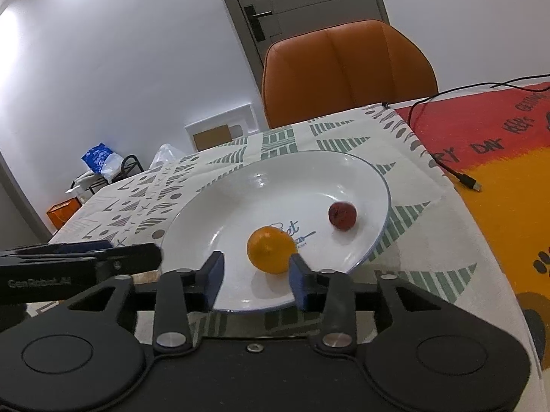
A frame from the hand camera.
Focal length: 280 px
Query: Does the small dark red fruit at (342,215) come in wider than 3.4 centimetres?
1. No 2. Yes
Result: 1
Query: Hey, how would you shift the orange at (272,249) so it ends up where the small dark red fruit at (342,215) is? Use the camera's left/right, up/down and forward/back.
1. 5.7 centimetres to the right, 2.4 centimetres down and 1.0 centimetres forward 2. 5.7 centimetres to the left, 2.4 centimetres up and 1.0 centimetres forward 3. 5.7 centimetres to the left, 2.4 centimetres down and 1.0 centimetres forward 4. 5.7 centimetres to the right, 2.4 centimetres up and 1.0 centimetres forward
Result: 4
